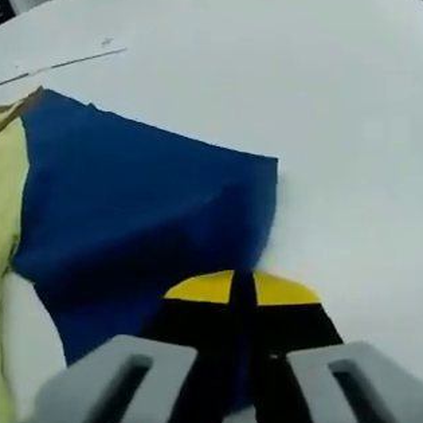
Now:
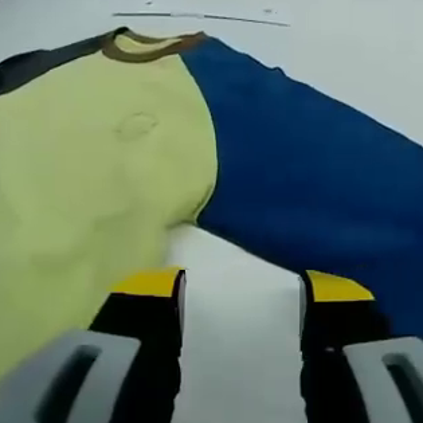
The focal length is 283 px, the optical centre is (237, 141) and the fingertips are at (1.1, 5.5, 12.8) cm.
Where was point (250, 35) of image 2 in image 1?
[84, 74]
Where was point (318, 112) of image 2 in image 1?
[120, 137]
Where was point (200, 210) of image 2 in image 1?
[14, 253]
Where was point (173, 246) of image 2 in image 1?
[9, 288]
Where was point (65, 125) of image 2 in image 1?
out of view
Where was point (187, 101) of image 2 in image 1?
[18, 161]
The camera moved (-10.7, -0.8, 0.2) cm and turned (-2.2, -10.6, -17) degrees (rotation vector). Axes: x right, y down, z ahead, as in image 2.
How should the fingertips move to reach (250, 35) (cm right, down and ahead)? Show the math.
In image 1: (84, 74)
Lens distortion: too large to triangulate
Depth by eye ≈ 30.8 cm
Right of the camera ≈ 1.5 cm
Down from the camera ≈ -12.2 cm
Offset = (right, down, depth) - fingertips = (1.5, -12.2, 30.8) - (1.1, 5.5, 12.8) = (0.4, -17.7, 18.0) cm
Between the fingers? no
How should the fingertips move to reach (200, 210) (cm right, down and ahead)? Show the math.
In image 1: (14, 253)
Lens distortion: too large to triangulate
Depth by eye ≈ 15.3 cm
Right of the camera = (x - centre x) · depth / focal length = (200 - 237) · 15.3 / 283 = -2.0 cm
Down from the camera = (y - centre y) · depth / focal length = (210 - 141) · 15.3 / 283 = 3.7 cm
Offset = (right, down, depth) - fingertips = (-2.0, 3.7, 15.3) - (1.1, 5.5, 12.8) = (-3.1, -1.8, 2.5) cm
Between the fingers? no
